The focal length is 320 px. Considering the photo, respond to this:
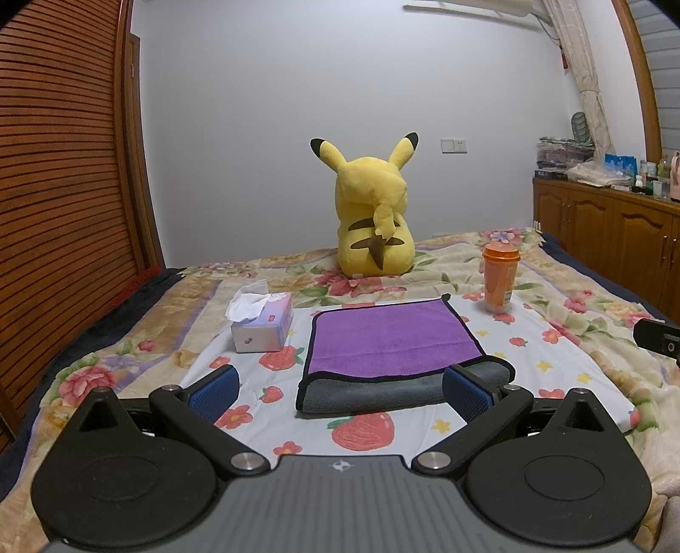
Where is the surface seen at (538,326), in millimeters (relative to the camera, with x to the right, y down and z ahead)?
(391, 64, 549)

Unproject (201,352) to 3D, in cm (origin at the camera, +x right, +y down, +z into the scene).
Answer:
(-29.8, 12.1, 60.7)

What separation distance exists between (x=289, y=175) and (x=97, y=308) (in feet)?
4.636

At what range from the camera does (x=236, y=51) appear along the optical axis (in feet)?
4.850

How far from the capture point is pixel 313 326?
0.645m

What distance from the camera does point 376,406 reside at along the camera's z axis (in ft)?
1.312

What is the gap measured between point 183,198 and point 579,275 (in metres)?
2.148

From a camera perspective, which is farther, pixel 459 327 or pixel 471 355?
pixel 459 327

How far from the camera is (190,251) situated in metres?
1.963

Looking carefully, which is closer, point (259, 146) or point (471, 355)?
point (471, 355)

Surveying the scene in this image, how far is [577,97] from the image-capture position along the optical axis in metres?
1.429

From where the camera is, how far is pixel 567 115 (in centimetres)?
159.8

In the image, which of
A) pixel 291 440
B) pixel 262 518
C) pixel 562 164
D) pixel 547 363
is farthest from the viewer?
pixel 562 164

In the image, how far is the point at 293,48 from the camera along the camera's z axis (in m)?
1.500

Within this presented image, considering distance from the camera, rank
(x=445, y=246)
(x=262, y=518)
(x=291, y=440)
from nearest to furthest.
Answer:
(x=262, y=518) → (x=291, y=440) → (x=445, y=246)

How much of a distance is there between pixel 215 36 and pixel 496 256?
7.034 ft

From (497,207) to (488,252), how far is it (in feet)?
5.221

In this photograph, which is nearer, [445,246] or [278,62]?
[445,246]

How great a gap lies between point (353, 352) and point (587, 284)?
2.425 feet

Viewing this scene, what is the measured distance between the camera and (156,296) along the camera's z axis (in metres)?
0.835

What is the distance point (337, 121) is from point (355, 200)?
3.706ft

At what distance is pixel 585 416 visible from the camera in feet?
0.233

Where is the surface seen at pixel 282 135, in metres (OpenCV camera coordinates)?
(-0.371, -0.961, 1.720)
